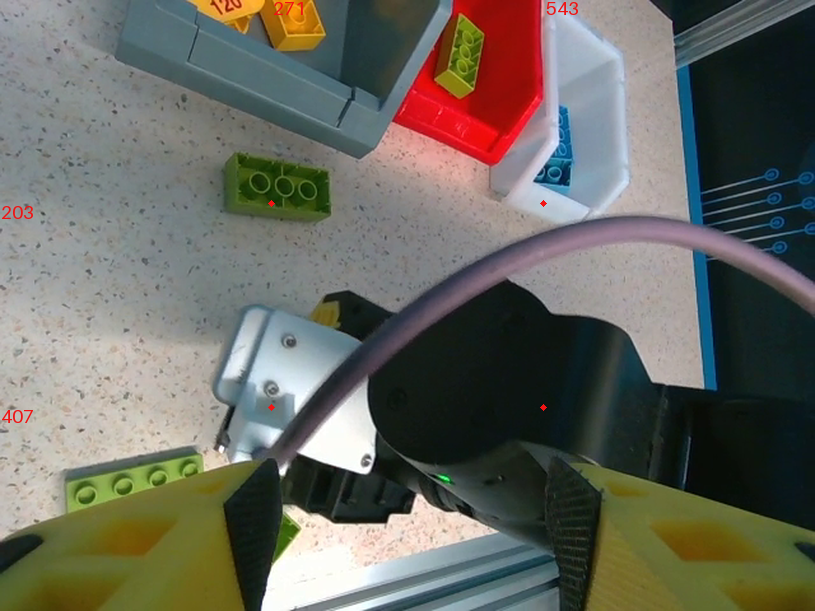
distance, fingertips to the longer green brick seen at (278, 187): 266 mm.
